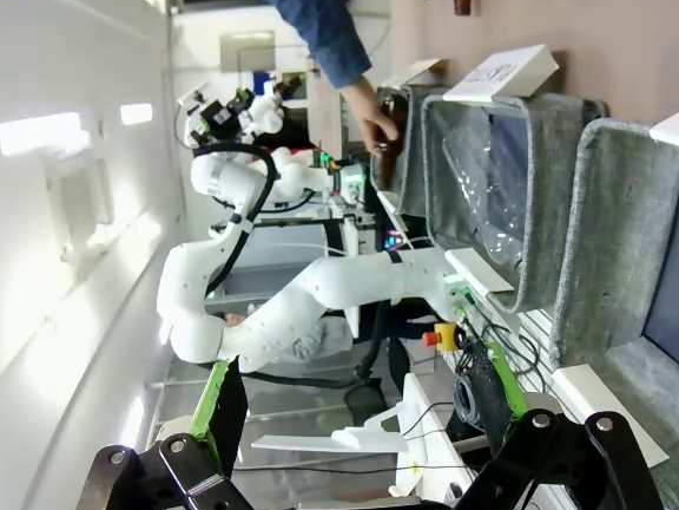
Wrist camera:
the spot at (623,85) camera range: 0.32 meters
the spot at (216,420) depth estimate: 0.11 meters
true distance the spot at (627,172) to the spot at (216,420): 0.34 meters
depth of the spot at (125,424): 2.99 meters
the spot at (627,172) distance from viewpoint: 0.29 meters
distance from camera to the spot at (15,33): 1.78 meters
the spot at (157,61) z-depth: 4.64 meters
